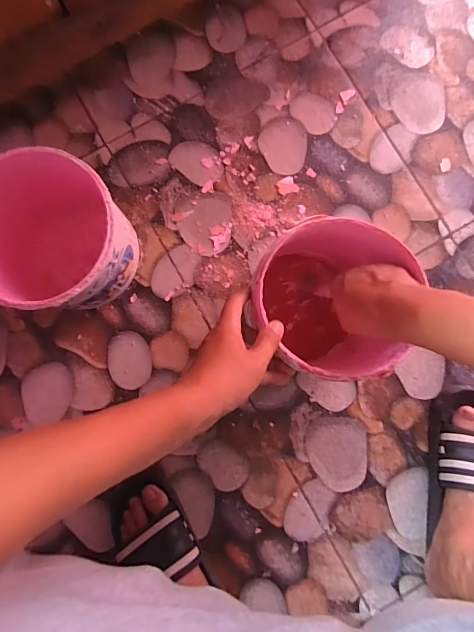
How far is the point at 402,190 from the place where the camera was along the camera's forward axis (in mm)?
633

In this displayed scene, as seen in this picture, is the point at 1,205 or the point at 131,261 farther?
the point at 131,261

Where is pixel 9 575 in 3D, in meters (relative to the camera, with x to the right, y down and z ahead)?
(-0.157, 0.176, 0.271)

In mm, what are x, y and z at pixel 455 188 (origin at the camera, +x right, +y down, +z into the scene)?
(342, -206, 635)

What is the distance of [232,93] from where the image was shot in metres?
0.610

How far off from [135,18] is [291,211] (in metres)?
0.349

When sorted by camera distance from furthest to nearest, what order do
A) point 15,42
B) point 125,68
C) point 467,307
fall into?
point 125,68 → point 15,42 → point 467,307

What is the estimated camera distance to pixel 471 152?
0.643 m

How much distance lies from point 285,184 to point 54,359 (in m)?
0.456

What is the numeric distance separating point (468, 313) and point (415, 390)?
34.2 centimetres

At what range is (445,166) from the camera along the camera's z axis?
637 millimetres

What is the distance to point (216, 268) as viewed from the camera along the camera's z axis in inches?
23.78

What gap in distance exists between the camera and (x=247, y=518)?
609mm

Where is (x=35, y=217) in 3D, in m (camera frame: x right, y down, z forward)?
(-0.277, -0.136, 0.501)

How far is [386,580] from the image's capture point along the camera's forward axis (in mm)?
621

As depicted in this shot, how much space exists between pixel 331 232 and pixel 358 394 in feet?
0.960

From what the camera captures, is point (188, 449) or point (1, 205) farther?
point (188, 449)

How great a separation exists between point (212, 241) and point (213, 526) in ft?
1.394

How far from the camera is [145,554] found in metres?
0.537

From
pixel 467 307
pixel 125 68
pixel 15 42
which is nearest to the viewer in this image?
pixel 467 307

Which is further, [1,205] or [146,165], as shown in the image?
[146,165]

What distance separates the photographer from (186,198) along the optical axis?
0.600m

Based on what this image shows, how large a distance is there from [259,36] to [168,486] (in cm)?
73.0
